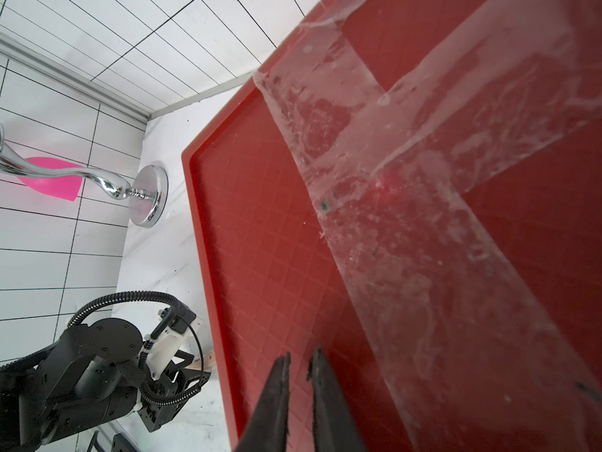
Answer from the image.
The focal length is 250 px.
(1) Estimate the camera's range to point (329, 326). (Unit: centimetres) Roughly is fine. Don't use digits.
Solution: Ten centimetres
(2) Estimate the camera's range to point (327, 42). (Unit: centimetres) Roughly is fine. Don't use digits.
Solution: Twelve centimetres
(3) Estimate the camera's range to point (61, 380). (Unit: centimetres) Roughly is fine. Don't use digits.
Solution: Twenty-three centimetres
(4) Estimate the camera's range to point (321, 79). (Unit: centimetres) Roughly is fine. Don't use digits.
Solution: Twelve centimetres
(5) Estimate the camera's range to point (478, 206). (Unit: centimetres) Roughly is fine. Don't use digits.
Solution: Eight centimetres
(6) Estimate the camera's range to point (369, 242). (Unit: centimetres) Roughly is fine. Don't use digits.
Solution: Nine centimetres
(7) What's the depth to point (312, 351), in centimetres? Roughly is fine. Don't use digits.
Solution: Ten centimetres
